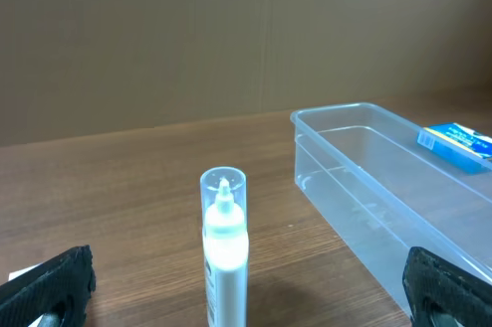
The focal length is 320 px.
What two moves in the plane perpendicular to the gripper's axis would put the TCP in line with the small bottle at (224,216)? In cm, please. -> 1.4 centimetres to the left; 4.3 centimetres down.
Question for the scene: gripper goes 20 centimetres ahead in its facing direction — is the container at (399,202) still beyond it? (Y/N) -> N.
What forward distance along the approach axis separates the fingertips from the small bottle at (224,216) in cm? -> 7.8 centimetres.
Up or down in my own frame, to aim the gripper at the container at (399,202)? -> Down.
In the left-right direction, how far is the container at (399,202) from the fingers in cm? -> 11.4 centimetres to the right.
